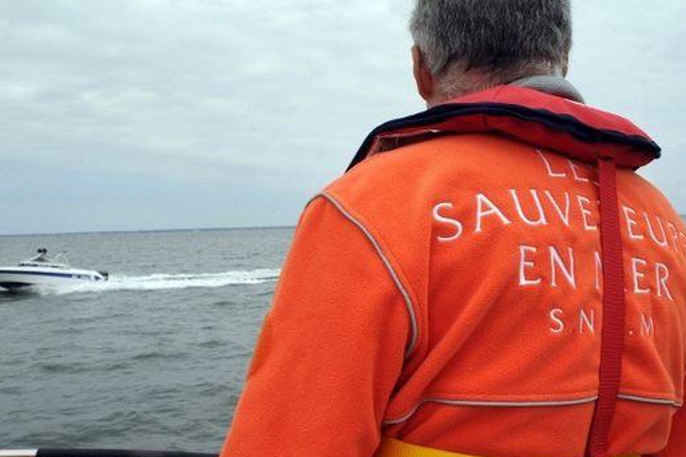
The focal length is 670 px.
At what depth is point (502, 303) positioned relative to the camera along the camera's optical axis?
111 cm

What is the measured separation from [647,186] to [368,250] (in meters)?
0.77

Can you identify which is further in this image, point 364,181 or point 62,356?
point 62,356

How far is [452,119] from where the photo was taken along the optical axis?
119 centimetres

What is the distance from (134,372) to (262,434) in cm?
1672

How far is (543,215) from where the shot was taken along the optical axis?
3.83 ft

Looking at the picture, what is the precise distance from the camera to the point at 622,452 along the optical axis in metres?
1.26

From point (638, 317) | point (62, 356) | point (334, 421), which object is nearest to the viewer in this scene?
point (334, 421)

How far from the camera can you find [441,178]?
3.70 ft

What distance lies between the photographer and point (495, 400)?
3.60 ft

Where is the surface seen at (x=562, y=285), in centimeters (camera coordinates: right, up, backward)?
(37, -10, -115)

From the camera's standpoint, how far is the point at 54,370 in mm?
17318

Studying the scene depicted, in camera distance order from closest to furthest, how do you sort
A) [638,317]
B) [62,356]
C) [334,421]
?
1. [334,421]
2. [638,317]
3. [62,356]

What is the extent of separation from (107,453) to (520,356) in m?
2.17

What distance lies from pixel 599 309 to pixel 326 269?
499mm

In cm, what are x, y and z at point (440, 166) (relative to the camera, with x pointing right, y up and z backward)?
(17, 11, -115)

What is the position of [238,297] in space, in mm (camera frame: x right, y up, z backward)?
(-5270, -3479, -33727)

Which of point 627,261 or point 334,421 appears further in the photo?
point 627,261

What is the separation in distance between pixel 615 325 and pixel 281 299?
0.59 metres

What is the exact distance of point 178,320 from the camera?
86.4ft

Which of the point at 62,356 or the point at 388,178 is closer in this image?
the point at 388,178

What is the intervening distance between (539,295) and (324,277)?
1.22ft

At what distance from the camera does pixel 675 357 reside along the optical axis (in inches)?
53.5
